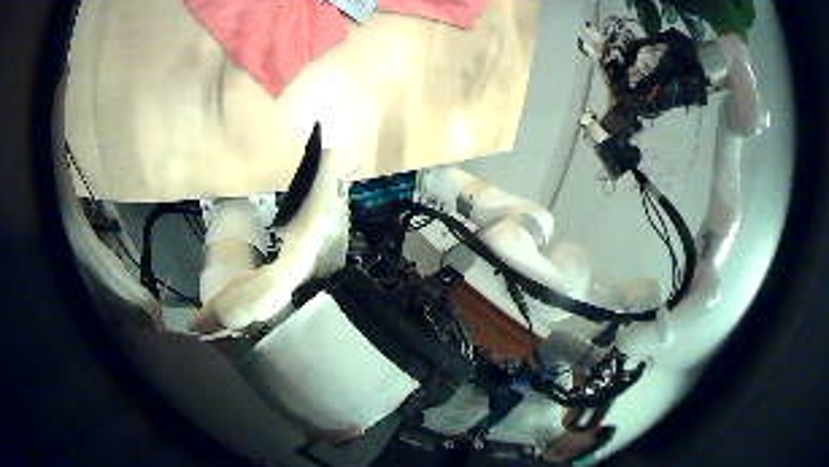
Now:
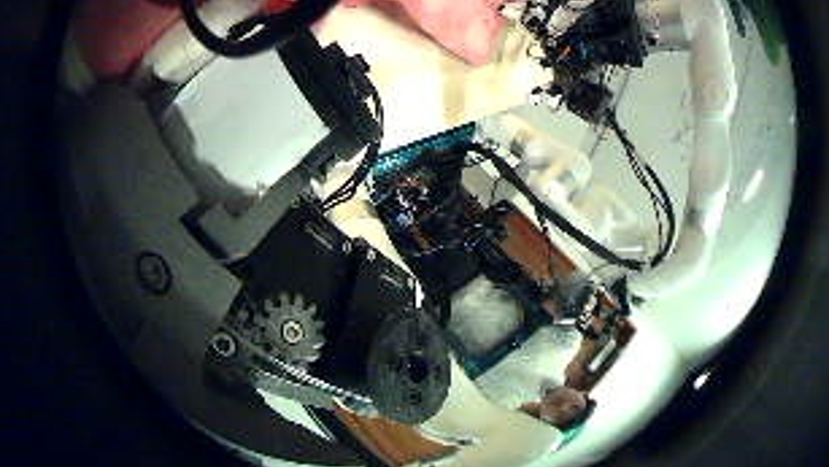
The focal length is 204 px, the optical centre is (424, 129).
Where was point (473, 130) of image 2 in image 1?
[414, 187]
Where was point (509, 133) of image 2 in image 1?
[454, 190]
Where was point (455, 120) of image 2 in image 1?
[392, 167]
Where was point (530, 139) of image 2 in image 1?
[478, 196]
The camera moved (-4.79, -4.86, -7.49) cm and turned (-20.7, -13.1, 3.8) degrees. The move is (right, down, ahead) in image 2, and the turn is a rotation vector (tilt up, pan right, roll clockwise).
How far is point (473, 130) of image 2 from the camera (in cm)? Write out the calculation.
Same point in image 1: (414, 187)
Lens distortion: small
Corrected for the turn = (414, 187) rotated by (20.7, 13.1, -3.8) degrees = (462, 111)
Parallax in y = 111 − 130 = -19 px
Pixels from centre = 111 − 129 = -18 px
Depth = (focal length × move down − pixels from centre × move ahead) / parallax = (204 × (-4.86) − (-18) × (-7.49)) / (-19) = (-991.44 − 134.82) / (-19) = -1126.26 / (-19) = 59.3 cm
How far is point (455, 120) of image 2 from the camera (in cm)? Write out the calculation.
Same point in image 1: (392, 167)
Lens distortion: small
Corrected for the turn = (392, 167) rotated by (20.7, 13.1, -3.8) degrees = (440, 93)
Parallax in y = 93 − 120 = -27 px
Pixels from centre = 93 − 129 = -36 px
Depth = (focal length × move down − pixels from centre × move ahead) / parallax = (204 × (-4.86) − (-36) × (-7.49)) / (-27) = (-991.44 − 269.64) / (-27) = -1261.08 / (-27) = 46.7 cm
